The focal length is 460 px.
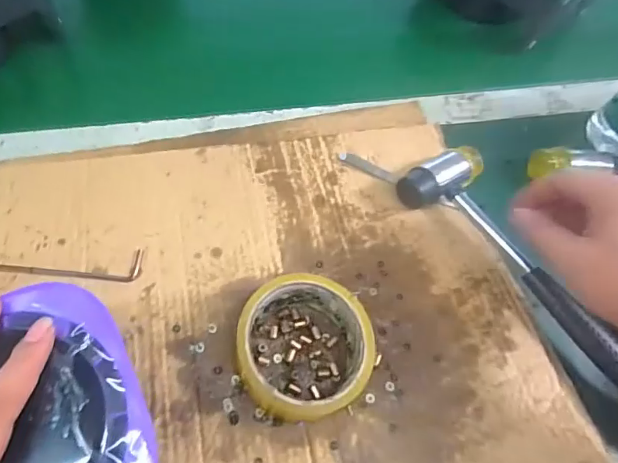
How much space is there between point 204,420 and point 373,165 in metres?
0.259

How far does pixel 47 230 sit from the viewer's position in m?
0.354

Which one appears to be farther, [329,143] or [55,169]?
[329,143]

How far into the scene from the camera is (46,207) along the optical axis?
36.1 centimetres

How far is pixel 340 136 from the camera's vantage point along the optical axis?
44.5 centimetres

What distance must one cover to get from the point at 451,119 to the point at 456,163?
10.0cm

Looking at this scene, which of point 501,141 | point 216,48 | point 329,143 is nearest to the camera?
point 329,143

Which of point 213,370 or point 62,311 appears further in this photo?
point 213,370

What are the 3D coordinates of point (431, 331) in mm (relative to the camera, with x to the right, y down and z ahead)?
(91, 74, 373)

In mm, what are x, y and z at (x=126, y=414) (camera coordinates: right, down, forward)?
(-92, 91, 228)

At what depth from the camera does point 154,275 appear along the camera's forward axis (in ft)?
1.162

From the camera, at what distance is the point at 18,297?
237mm

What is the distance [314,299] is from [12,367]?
0.676ft

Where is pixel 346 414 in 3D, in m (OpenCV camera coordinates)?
(0.023, 0.125, 0.336)

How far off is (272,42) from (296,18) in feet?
0.159

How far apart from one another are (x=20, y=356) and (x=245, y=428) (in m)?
0.164

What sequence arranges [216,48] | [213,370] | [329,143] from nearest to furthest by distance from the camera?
1. [213,370]
2. [329,143]
3. [216,48]

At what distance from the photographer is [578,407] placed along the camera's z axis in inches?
14.35

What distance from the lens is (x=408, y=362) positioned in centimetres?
36.0

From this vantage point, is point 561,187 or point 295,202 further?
point 295,202

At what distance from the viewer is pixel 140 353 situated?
0.330 meters

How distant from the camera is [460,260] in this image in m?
0.404

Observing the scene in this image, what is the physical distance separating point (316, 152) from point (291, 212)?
0.233ft
